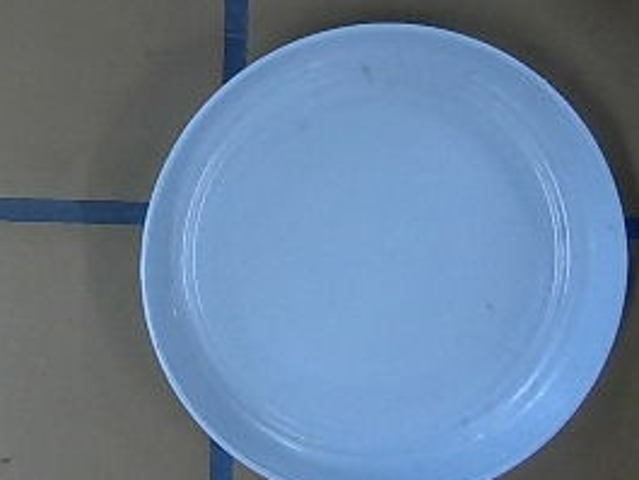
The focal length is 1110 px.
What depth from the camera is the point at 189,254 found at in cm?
47.2

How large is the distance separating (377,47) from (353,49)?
10 millimetres

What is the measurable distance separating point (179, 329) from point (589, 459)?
0.191 meters

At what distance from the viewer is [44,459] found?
489 millimetres

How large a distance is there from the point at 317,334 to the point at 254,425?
4.7 centimetres

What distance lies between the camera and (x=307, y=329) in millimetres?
487

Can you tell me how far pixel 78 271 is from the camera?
47.8 cm

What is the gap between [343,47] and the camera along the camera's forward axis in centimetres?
46.1

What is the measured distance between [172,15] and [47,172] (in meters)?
0.086

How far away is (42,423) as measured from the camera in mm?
486

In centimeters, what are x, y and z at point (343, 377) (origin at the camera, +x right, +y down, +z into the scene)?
(1.0, 5.9, 49.2)

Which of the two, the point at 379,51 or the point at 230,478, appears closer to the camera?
the point at 379,51

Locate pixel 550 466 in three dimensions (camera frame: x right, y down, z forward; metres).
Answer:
(0.101, 0.099, 0.513)

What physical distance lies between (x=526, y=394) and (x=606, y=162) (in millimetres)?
106

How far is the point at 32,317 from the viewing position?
1.570 ft

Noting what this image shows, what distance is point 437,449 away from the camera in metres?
0.498

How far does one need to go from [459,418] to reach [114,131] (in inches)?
7.64

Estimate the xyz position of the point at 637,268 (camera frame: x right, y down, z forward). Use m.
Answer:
(0.138, 0.012, 0.503)

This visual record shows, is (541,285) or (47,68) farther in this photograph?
(541,285)

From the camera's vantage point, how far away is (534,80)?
46.5cm
